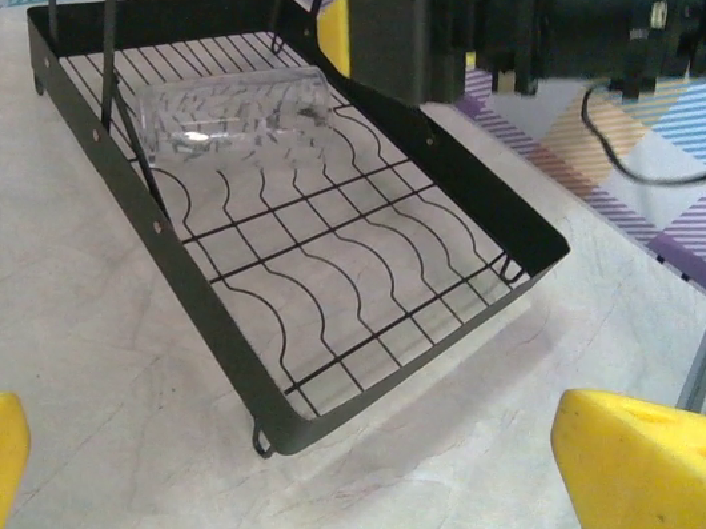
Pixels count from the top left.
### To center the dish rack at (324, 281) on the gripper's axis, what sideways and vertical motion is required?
Move the gripper 30mm to the right and 149mm down.

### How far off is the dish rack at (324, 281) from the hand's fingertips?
My estimate: 321mm.

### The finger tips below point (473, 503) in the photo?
No.

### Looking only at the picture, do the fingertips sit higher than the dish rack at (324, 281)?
No.

